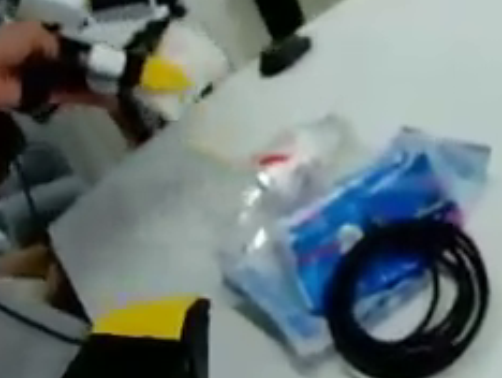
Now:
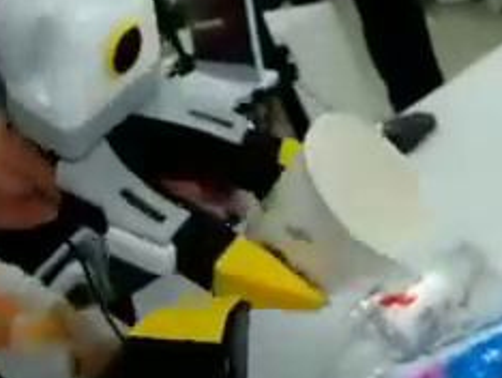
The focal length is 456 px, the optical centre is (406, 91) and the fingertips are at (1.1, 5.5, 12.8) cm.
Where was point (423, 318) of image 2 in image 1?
[297, 173]
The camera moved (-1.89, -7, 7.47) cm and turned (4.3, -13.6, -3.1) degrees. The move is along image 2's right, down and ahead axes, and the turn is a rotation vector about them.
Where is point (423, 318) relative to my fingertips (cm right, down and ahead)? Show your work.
Match in image 1: (297, 173)
Lens distortion: too large to triangulate
Depth ≈ 30.2 cm
Right of the camera ≈ 1.3 cm
Down from the camera ≈ 16.5 cm
From the fingertips = (right, down, depth) - fingertips = (1.3, 16.5, 30.2) - (1.1, 5.5, 12.8) = (0.2, 11.0, 17.4) cm
Would closing now pinch that exact spot? no
